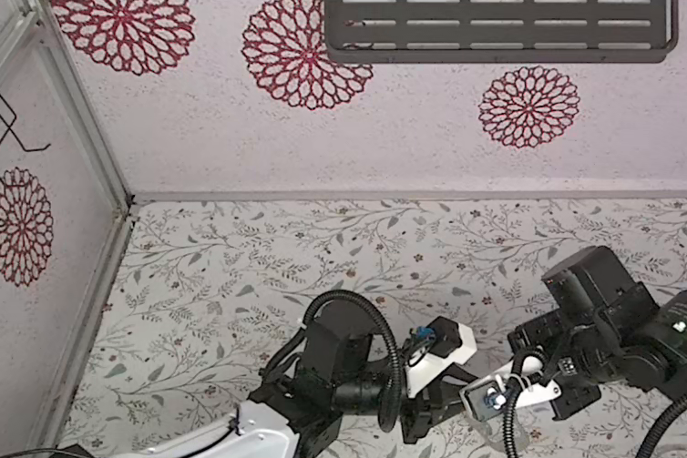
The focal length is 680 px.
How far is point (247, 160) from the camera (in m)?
1.22
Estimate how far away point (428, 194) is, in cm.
126.6
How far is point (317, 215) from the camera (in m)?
1.22
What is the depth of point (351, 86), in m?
1.11
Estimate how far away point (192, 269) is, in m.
1.14
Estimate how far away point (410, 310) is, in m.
1.08
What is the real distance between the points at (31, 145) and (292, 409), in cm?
54.2
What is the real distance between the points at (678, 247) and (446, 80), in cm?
48.9
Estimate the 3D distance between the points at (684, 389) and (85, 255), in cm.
102.3
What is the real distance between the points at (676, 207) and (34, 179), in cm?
106.8
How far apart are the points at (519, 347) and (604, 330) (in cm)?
12.3
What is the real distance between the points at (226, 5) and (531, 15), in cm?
44.4
